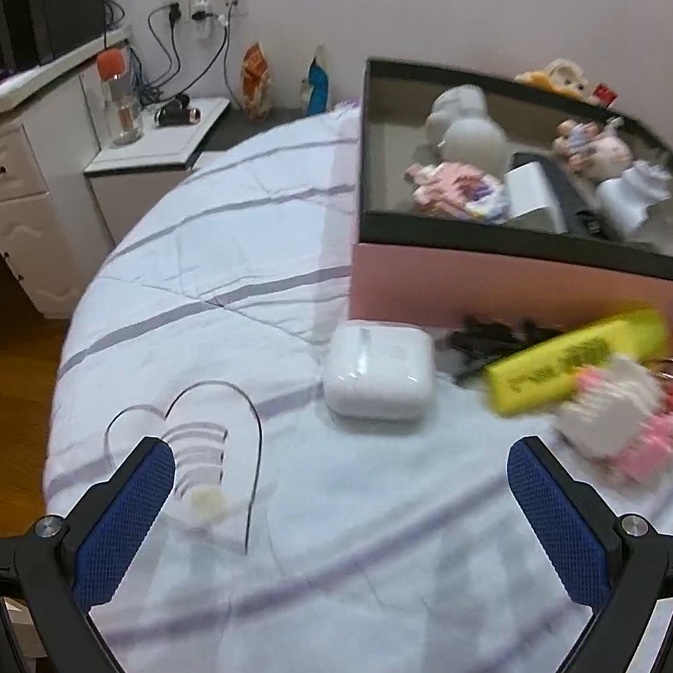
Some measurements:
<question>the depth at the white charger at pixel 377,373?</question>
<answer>14.7 centimetres</answer>
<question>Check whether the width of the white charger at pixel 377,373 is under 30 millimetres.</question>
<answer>no</answer>
